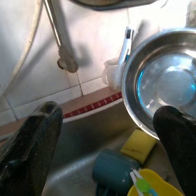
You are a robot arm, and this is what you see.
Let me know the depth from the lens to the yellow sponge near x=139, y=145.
The depth is 17.6in.

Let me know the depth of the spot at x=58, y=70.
The depth is 16.9in.

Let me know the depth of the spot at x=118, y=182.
The depth is 13.1in.

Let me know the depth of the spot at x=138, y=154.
The depth is 16.8in.

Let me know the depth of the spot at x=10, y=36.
The depth is 14.0in.

